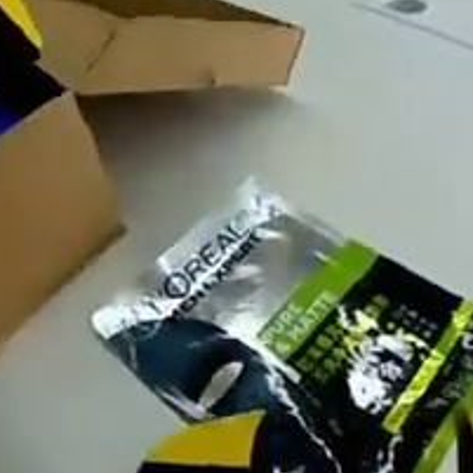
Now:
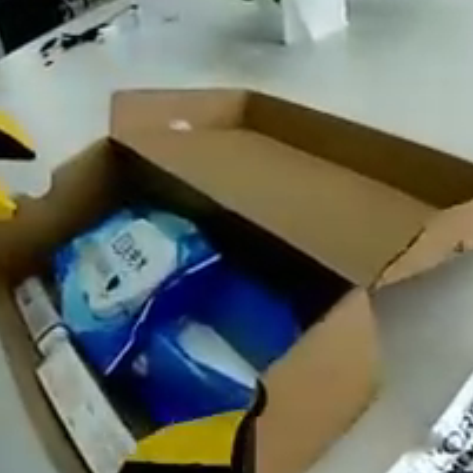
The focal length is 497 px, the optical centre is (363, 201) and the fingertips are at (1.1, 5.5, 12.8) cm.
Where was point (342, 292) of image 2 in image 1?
[51, 98]
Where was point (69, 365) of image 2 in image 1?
out of view
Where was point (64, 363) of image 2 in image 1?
out of view
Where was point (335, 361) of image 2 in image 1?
[42, 171]
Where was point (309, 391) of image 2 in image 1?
[19, 206]
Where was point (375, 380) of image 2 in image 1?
[105, 213]
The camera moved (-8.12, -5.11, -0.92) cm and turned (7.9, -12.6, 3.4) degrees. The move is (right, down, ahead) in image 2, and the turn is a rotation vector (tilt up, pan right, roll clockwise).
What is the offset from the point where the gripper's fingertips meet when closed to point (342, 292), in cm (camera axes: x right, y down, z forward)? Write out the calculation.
Match in image 1: (51, 98)
Lens distortion: too large to triangulate
Depth by eye ≈ 22.7 cm
Right of the camera = (x − centre x) × depth ÷ focal length = (342 − 363) × 22.7 ÷ 497 = -1.0 cm
Down from the camera = (y − centre y) × depth ÷ focal length = (292 − 201) × 22.7 ÷ 497 = 4.2 cm
Offset = (right, down, depth) − fingertips = (-1.0, 4.2, 22.7) − (1.1, 5.5, 12.8) = (-2.1, -1.3, 9.9) cm
Between the fingers? no
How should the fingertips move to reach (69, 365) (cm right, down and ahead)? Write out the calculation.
Match in image 1: out of view, so can't triangulate
Depth by eye ≈ 22.6 cm
Right of the camera ≈ -16.1 cm
Down from the camera ≈ 9.0 cm
Offset = (right, down, depth) − fingertips = (-16.1, 9.0, 22.6) − (1.1, 5.5, 12.8) = (-17.2, 3.5, 9.8) cm
Between the fingers? no
